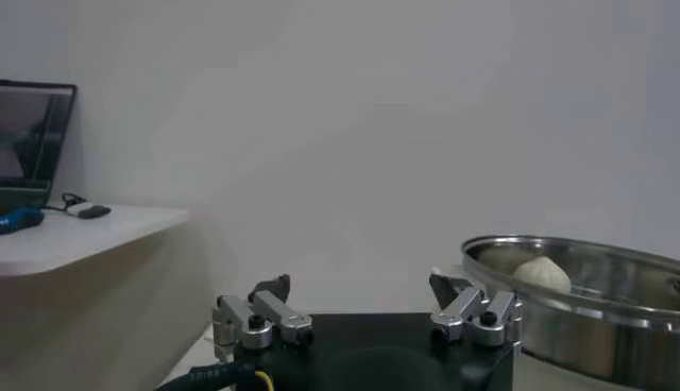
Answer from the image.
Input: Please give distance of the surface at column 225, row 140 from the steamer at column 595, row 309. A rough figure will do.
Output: ~66 centimeters
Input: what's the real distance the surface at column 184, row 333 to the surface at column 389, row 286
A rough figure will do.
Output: Roughly 47 centimeters.
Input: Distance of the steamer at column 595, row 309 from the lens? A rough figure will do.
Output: Roughly 31 centimeters from the viewpoint.
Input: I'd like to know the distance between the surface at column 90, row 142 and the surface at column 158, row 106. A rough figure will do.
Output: Roughly 17 centimeters in a straight line.
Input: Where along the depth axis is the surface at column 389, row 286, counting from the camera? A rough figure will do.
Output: It's roughly 74 centimeters from the lens.
